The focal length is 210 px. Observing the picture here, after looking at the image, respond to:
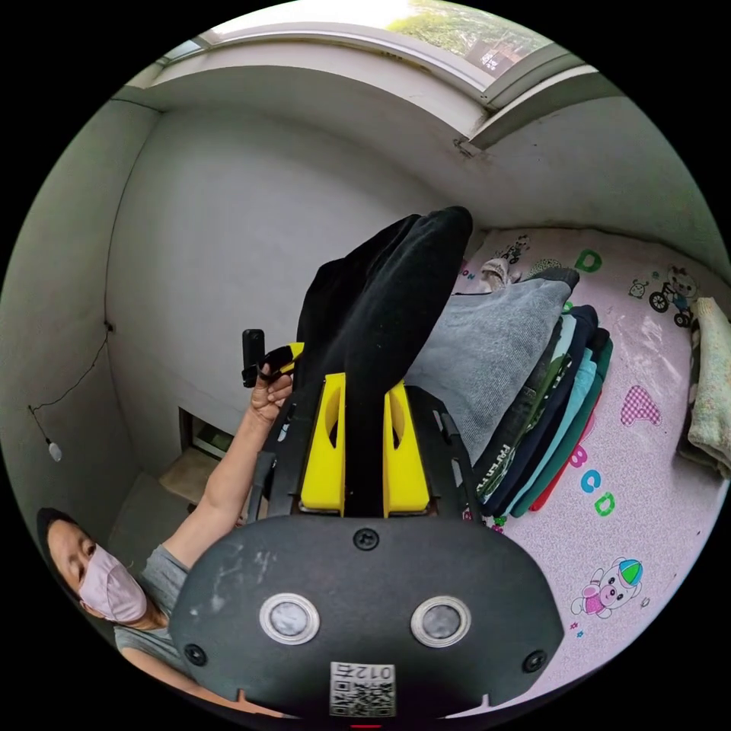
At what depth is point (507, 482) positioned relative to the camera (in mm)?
235

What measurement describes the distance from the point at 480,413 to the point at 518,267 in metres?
0.785

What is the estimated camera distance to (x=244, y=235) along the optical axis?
0.970 meters

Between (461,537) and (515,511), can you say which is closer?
(461,537)

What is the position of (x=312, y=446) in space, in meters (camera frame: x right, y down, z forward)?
(-0.020, 0.028, 0.074)

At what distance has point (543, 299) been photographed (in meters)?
0.199

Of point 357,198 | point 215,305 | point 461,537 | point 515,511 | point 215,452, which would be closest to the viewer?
point 461,537

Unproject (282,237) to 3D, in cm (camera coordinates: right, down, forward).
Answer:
(-46.7, -73.9, 100.1)

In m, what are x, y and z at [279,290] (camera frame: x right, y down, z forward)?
(-0.518, -0.478, 1.158)

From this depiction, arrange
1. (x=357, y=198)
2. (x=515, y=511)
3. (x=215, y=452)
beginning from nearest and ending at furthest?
(x=515, y=511), (x=357, y=198), (x=215, y=452)

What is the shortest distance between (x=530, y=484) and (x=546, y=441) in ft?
0.308

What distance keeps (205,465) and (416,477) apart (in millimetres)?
3033

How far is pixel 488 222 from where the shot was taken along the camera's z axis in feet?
2.501

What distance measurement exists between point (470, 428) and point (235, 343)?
1546 mm

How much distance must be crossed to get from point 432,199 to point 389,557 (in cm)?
129.0

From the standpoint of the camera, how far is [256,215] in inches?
36.08

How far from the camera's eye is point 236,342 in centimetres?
132.2

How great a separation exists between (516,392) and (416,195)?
3.843 feet

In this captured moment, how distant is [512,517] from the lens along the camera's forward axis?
34.1 centimetres

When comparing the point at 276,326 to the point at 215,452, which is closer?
the point at 276,326

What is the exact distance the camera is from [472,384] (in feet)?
0.669

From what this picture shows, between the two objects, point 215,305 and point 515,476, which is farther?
point 215,305

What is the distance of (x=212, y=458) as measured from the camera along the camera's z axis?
2.250 metres
